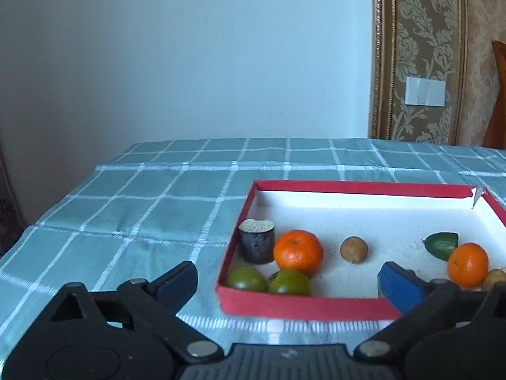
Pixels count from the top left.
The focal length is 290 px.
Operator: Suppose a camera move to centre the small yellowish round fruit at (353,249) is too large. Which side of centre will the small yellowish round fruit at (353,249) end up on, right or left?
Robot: left
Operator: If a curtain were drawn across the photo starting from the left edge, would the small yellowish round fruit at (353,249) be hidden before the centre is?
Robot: no
